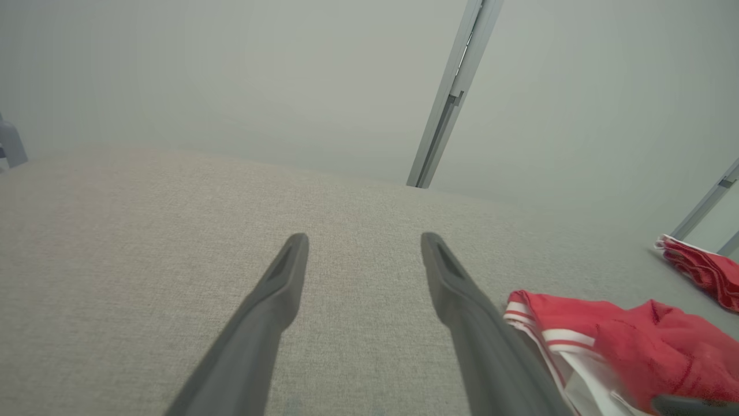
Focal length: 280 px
Q: Depth estimate for the spot at (639, 191), please.
A: 830 millimetres.
Q: Depth estimate for the spot at (255, 43), please.
A: 565 millimetres.
Q: Depth estimate for the spot at (398, 133), please.
A: 695 millimetres.
